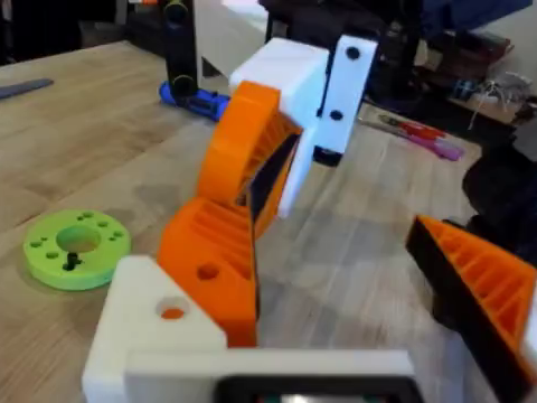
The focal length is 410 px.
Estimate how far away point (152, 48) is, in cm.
85.7
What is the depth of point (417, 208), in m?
0.57
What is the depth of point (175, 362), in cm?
8.8
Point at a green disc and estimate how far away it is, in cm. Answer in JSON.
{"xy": [79, 231], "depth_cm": 37.2}
